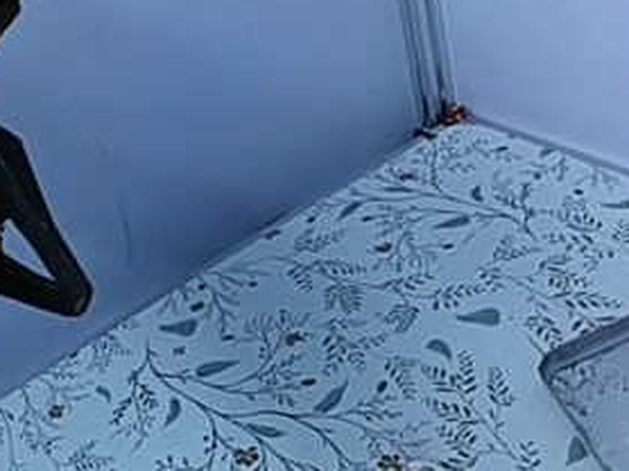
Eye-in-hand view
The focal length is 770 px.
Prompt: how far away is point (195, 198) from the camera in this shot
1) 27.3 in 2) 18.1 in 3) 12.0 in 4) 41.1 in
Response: 1) 27.3 in

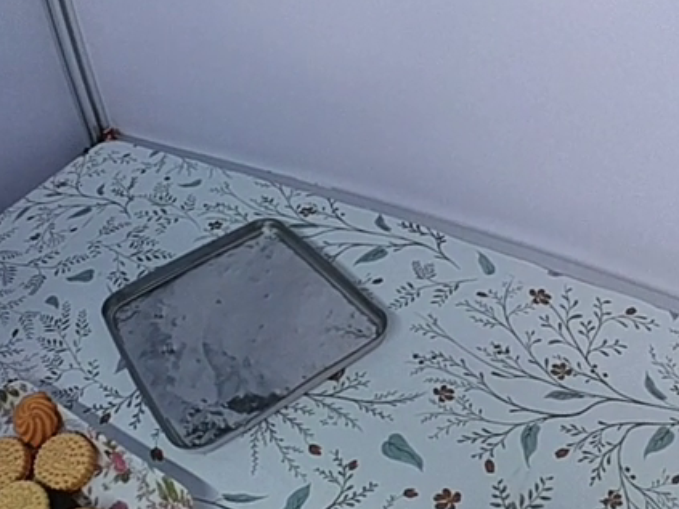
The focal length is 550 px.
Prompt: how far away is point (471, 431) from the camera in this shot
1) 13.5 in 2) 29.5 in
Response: 1) 13.5 in

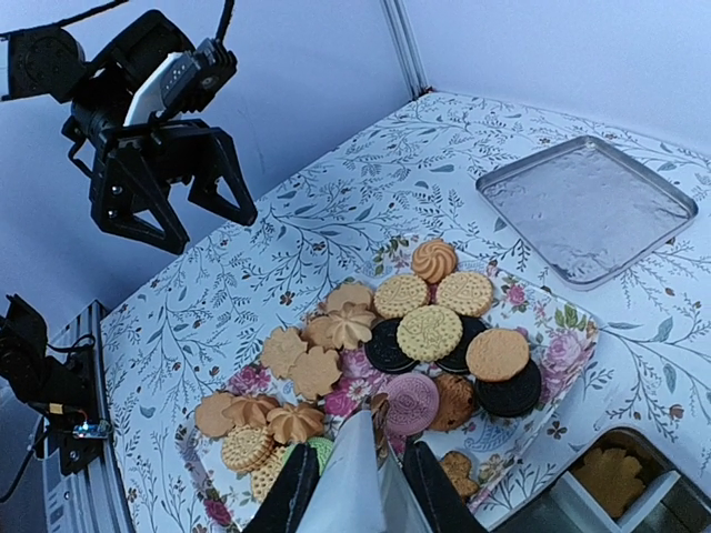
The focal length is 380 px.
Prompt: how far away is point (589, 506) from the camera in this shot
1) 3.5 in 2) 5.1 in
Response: 2) 5.1 in

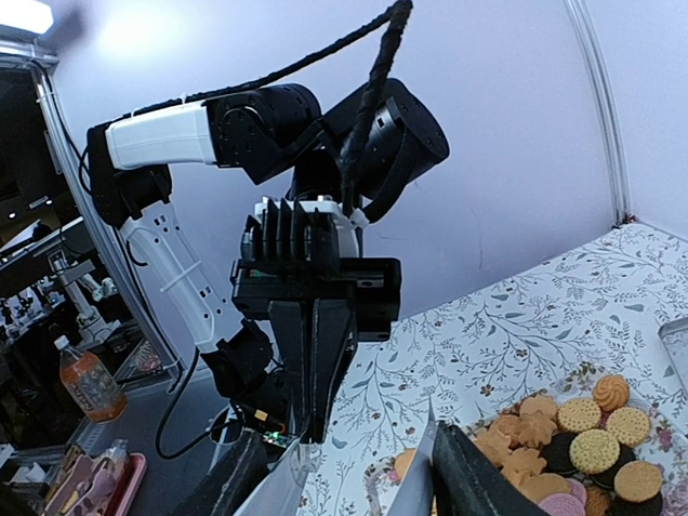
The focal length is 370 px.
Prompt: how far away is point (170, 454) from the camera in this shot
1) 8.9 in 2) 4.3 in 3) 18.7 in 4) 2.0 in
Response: 3) 18.7 in

